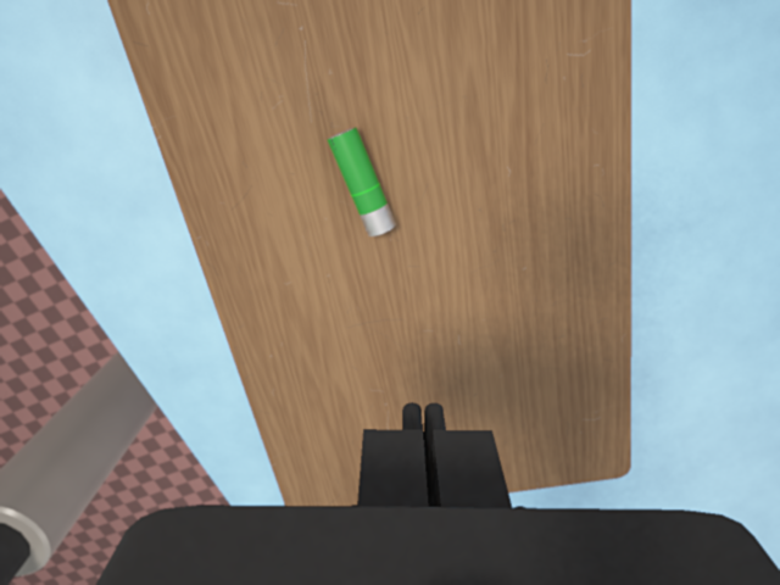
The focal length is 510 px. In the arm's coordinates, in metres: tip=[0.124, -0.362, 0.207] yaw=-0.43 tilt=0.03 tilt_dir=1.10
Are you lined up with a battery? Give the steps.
Battery: at (362, 182)
Spot straight below the gripper: (405, 231)
Offset right in the image ~ -0.029 m
Offset up in the image ~ 0.039 m
Image right, in the arm's axes = (cos(yaw), sin(yaw)) = (cos(-0.43), sin(-0.43)) = (0.909, -0.417)
Image up, in the arm's axes = (-sin(yaw), cos(yaw)) = (0.417, 0.909)
Move = offset right * image right + offset up * image up = -0.029 * (0.909, -0.417) + 0.039 * (0.417, 0.909) = (-0.010, 0.048) m
Target = tip + move = (0.124, -0.362) + (-0.010, 0.048) = (0.114, -0.314) m
Length of the move = sqrt((-0.010)**2 + 0.048**2) = 0.049 m
Lined up (within 0.02 m)? 0.049 >= 0.02, so no
